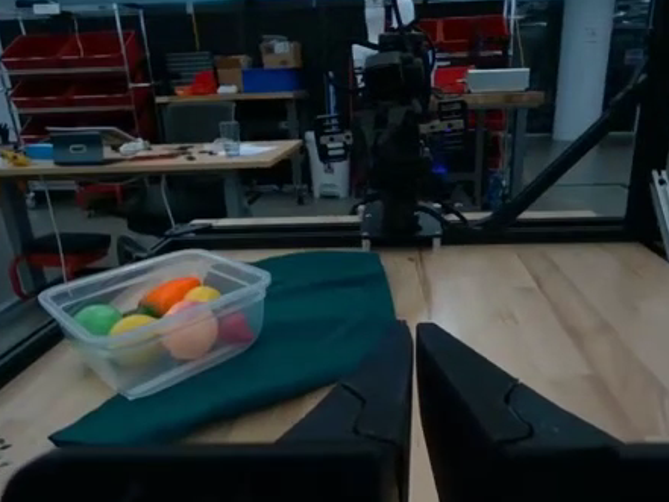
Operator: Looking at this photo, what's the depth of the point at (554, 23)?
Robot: 197.8 in
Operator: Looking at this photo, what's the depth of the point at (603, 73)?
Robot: 194.7 in
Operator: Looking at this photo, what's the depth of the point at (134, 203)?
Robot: 125.4 in
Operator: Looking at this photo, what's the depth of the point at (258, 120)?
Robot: 238.3 in
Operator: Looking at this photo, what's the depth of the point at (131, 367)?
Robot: 16.4 in
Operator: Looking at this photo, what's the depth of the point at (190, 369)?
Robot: 17.6 in
